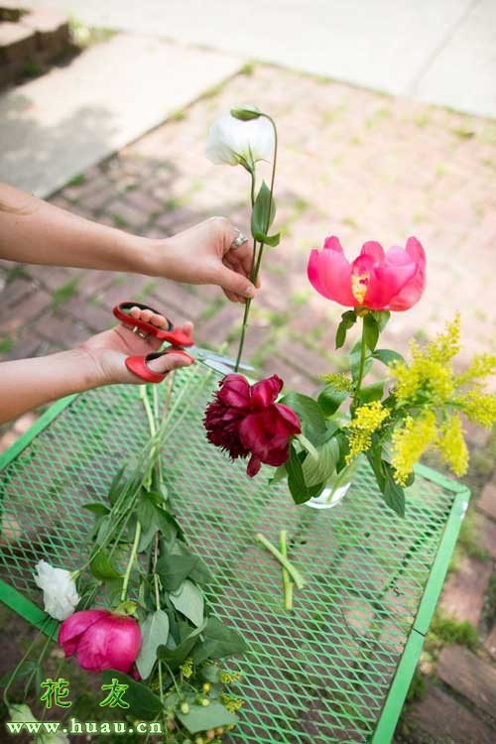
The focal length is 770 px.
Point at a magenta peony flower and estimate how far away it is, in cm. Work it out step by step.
Position in the image: (370, 275)
Opposite edges: (308, 272), (425, 278)
Apparent span = √((425 - 308)² + (278 - 272)²) = 117 px
Actual span ≈ 10.5 cm
Distance from the camera = focal length · actual span / apparent span = 770 · 10.5 / 117 = 69.1 cm
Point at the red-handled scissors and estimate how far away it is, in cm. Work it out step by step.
Position in the image: (174, 345)
Opposite edges: (114, 314), (252, 369)
Apparent span = √((252 - 114)² + (369 - 314)²) = 149 px
Actual span ≈ 18.2 cm
Distance from the camera = focal length · actual span / apparent span = 770 · 18.2 / 149 = 94.1 cm
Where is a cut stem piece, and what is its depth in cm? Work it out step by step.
Position in the image: (285, 571)
Opposite edges: (282, 530), (289, 609)
Apparent span = √((289 - 282)² + (609 - 530)²) = 79 px
Actual span ≈ 9.1 cm
Distance from the camera = focal length · actual span / apparent span = 770 · 9.1 / 79 = 88.7 cm
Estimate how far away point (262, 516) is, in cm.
95.7
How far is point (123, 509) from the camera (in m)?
0.88
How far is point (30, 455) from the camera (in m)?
0.98
